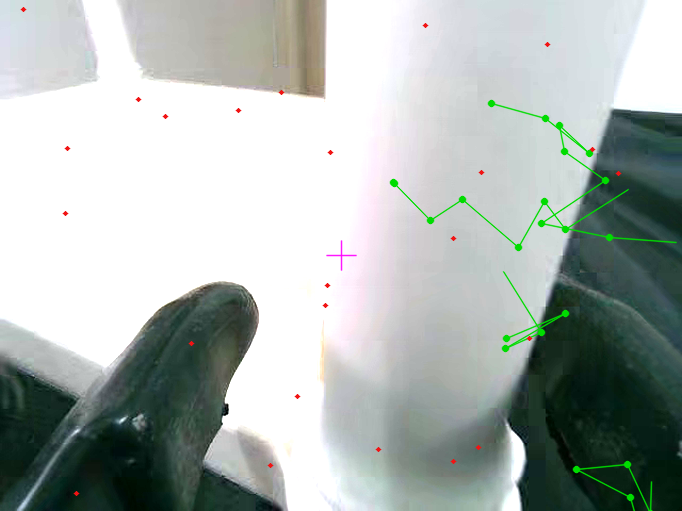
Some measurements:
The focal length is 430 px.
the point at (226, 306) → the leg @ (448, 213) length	0.048 m
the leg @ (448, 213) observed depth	0.057 m
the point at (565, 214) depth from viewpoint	0.062 m
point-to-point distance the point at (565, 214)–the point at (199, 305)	0.063 m
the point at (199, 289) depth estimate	0.089 m
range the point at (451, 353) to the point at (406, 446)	0.022 m
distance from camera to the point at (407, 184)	0.057 m
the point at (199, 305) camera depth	0.080 m
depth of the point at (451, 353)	0.066 m
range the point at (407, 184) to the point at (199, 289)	0.053 m
